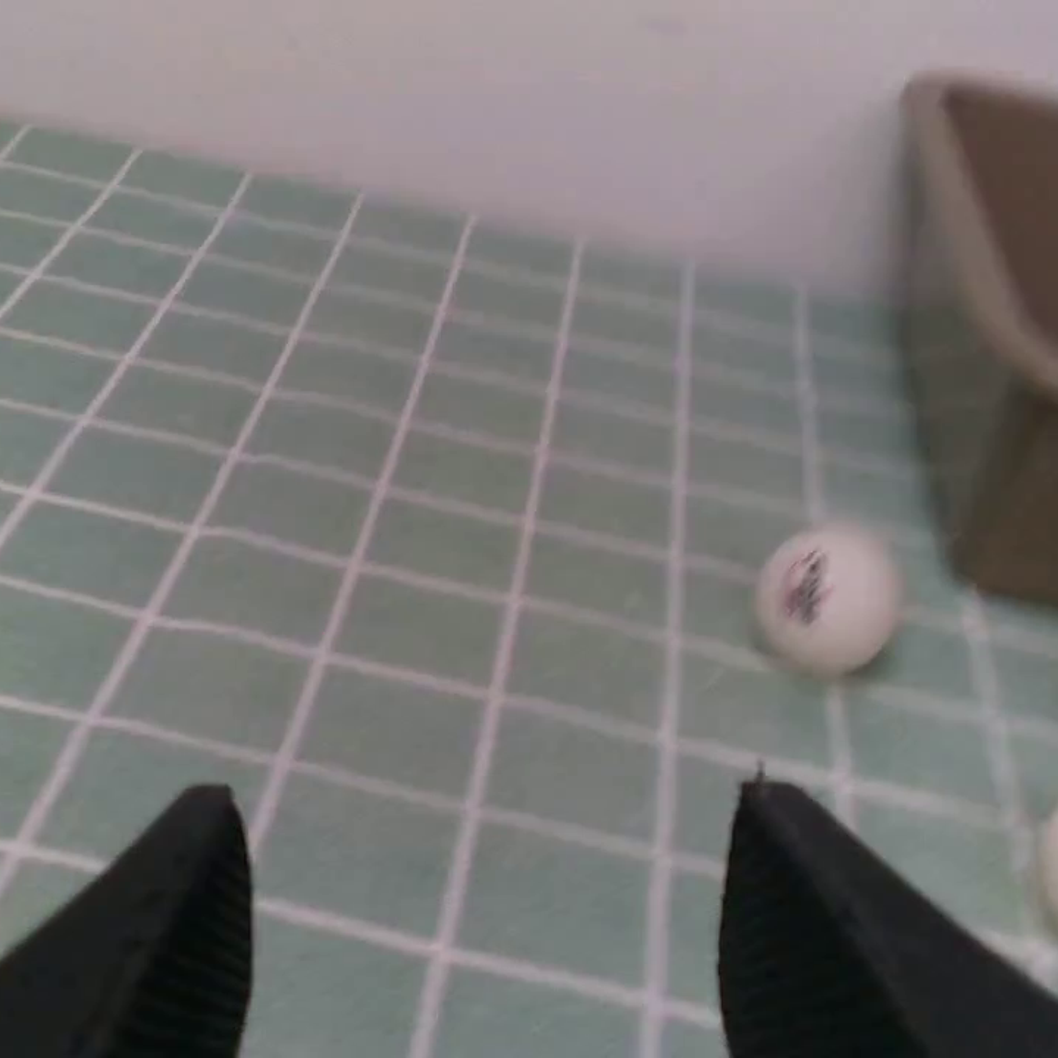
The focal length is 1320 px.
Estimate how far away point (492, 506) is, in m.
0.41
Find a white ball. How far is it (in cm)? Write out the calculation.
Position in the image: (829, 600)
Edge pixels: (802, 532), (856, 667)
Size in the image = sqrt((856 - 802)^2 + (667 - 532)^2) = 145 px
Actual size ≈ 4.1 cm
Depth = focal length * actual size / size in the image = 1320 * 4.1 / 145 = 37.3 cm
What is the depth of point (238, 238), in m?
0.52
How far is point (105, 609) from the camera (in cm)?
35.0
